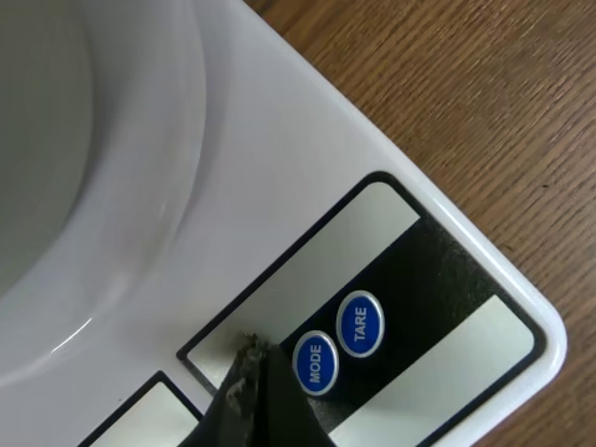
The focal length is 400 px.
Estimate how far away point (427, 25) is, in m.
0.115
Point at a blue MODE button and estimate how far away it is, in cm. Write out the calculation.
Location: (314, 359)
Endpoints: (316, 330), (316, 395)
Size in pixels = 395 - 330 = 65 px
Physical size ≈ 1.6 cm
Depth = focal length × physical size / size in pixels = 400 × 1.6 / 65 = 9.8 cm
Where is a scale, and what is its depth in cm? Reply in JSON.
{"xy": [320, 222], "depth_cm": 9.6}
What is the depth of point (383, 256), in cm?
9.4
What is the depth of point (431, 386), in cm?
9.3
